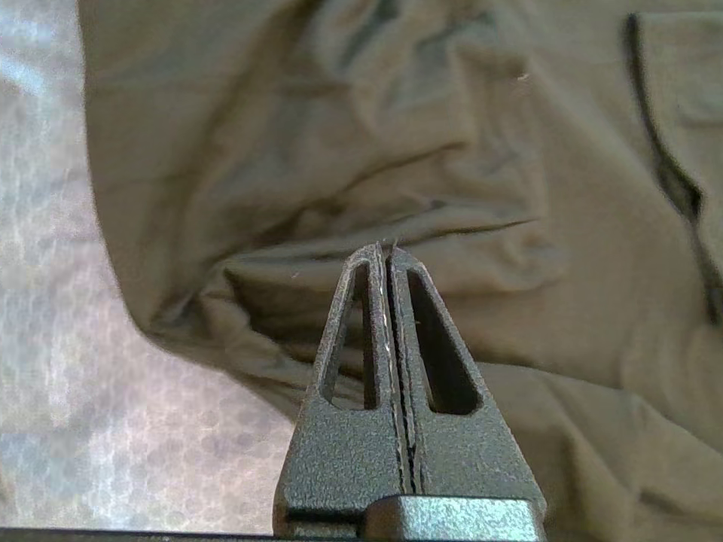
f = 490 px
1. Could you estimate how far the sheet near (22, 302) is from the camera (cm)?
It's roughly 17.8 cm from the lens.
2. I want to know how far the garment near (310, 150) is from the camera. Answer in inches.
Looks like 7.4 in.
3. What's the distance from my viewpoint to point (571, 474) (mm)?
Point (571, 474) sits about 213 mm away.
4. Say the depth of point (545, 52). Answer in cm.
24.9 cm or so.
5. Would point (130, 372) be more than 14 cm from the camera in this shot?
yes
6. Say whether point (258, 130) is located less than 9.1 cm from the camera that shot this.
no
